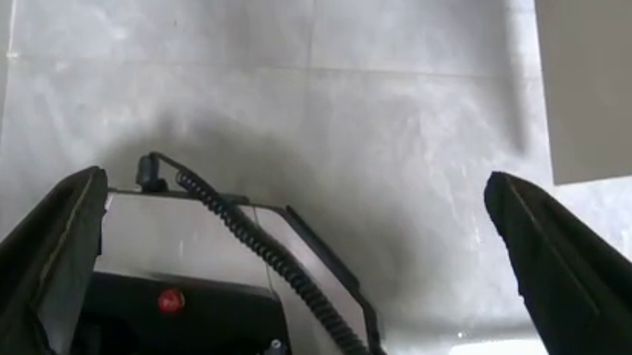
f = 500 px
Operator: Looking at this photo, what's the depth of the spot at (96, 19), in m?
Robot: about 0.875 meters
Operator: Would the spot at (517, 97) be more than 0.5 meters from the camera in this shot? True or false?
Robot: true
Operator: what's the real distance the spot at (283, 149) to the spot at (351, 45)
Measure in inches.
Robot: about 7.5 inches
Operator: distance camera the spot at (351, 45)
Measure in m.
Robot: about 0.797 meters
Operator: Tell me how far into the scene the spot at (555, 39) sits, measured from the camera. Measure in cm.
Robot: about 56.0 centimeters
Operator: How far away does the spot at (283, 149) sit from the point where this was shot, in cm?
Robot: about 80.3 centimeters
